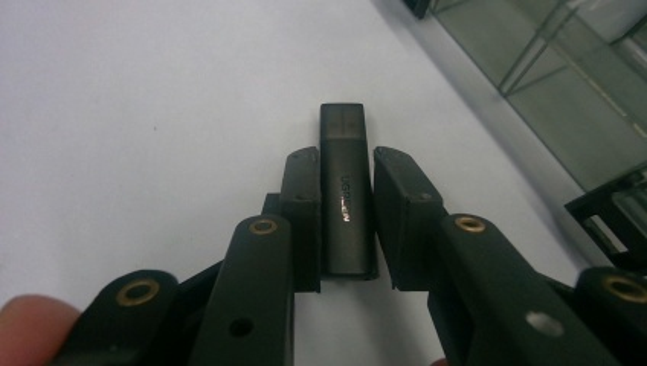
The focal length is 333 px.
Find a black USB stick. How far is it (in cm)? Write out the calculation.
Position in the image: (347, 194)
Endpoints: (345, 104), (350, 277)
Size in pixels = sqrt((350 - 345)^2 + (277 - 104)^2) = 173 px
True size ≈ 5.4 cm
Distance = focal length * true size / size in pixels = 333 * 5.4 / 173 = 10.4 cm
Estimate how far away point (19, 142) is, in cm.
12.8
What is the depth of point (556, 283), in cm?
6.6
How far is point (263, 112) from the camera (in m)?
0.130
